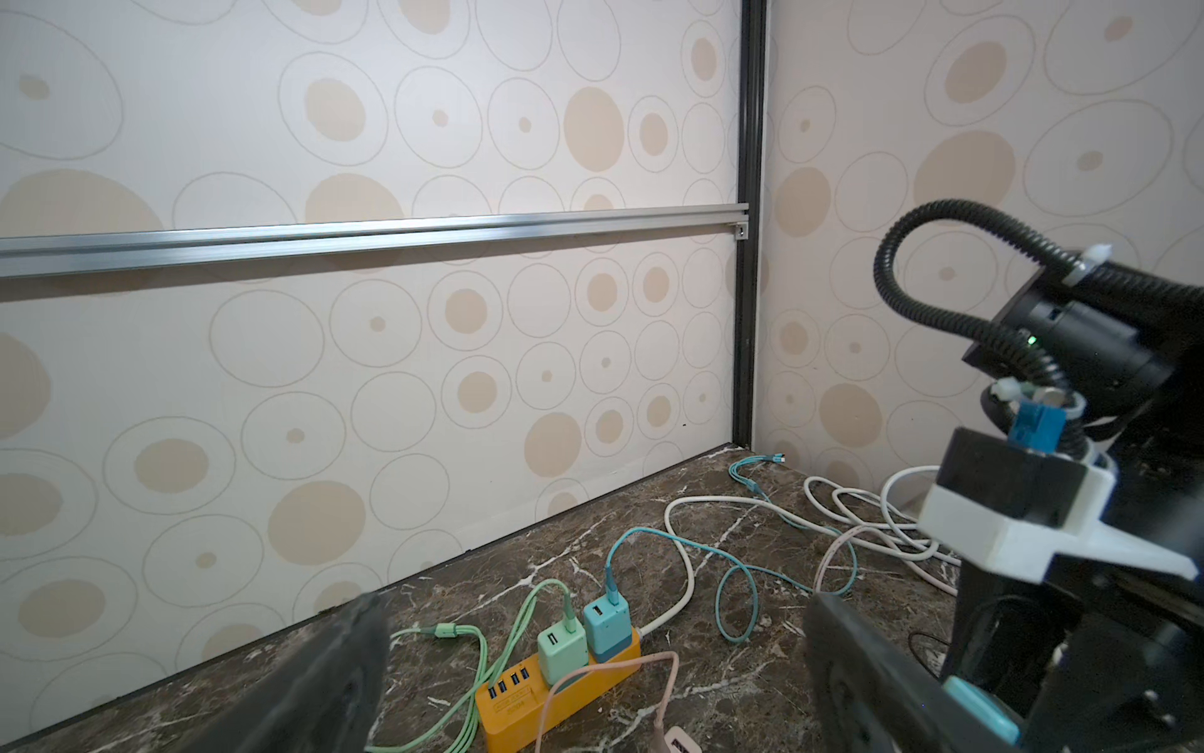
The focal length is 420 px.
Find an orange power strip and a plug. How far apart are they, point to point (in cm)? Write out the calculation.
Orange power strip: at (512, 699), depth ≈ 37.1 cm
Plug: at (608, 618), depth ≈ 38.8 cm
Gap in the image plane ≈ 10.3 cm
Depth gap = 38.8 - 37.1 = 1.7 cm
Distance = √(gap in the image plane² + depth gap²) = √(10.3² + 1.7²) = 10.4 cm
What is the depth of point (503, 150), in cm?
56.6
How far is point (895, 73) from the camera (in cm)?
57.8
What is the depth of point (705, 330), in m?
0.83
